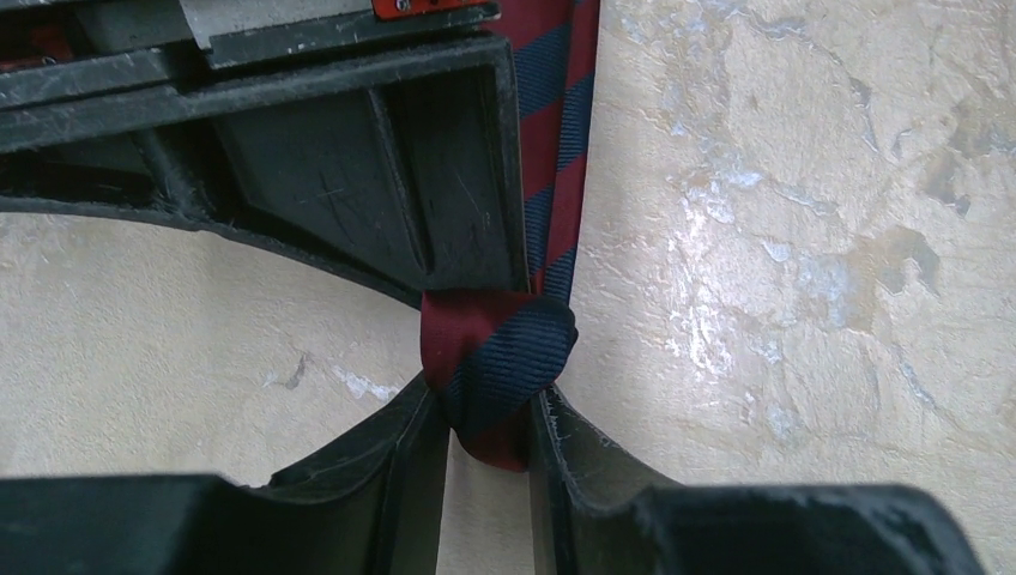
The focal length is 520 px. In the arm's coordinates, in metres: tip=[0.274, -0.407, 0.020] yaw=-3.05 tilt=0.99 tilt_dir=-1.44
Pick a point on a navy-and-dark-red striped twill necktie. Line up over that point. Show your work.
Navy-and-dark-red striped twill necktie: at (499, 336)
Spot straight below the gripper: (488, 374)
Offset right in the picture ≈ 0.005 m
Offset up in the picture ≈ 0.010 m
Picture right, in the arm's axes = (cos(yaw), sin(yaw)) = (cos(-3.05), sin(-3.05)) = (-0.996, -0.091)
Picture up, in the arm's axes = (-sin(yaw), cos(yaw)) = (0.091, -0.996)
Move = offset right × picture right + offset up × picture up = 0.005 × (-0.996, -0.091) + 0.010 × (0.091, -0.996) = (-0.004, -0.010) m
Target = tip + move = (0.274, -0.407) + (-0.004, -0.010) = (0.270, -0.417) m
Distance to move = √((-0.004)² + (-0.010)²) = 0.011 m
Lined up before moving (within 0.02 m)? 0.011 < 0.02, so yes
